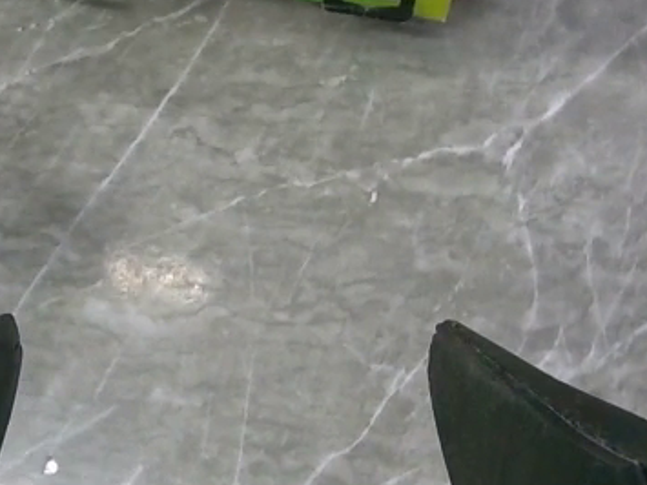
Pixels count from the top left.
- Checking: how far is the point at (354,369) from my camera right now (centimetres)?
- Seen from the camera, the point at (354,369) lies at a depth of 44.1 centimeters.
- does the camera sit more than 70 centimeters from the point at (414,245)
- No.
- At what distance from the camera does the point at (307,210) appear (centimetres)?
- From the viewpoint of this photo, the point at (307,210) is 46.3 centimeters away.
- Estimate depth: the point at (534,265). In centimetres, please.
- The point at (534,265) appears at a camera distance of 45.4 centimeters.
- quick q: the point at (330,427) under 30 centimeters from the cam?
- No.
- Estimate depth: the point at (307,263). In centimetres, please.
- Along the camera's viewing axis, the point at (307,263) is 45.5 centimeters out.
